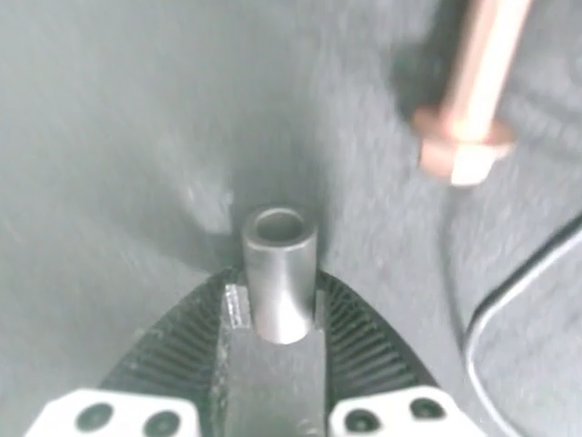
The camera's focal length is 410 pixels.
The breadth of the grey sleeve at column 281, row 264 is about 19 millimetres.
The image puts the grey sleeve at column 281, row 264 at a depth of 104 millimetres.
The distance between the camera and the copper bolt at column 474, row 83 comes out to 88 millimetres.
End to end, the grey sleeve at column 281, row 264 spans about 41 millimetres.
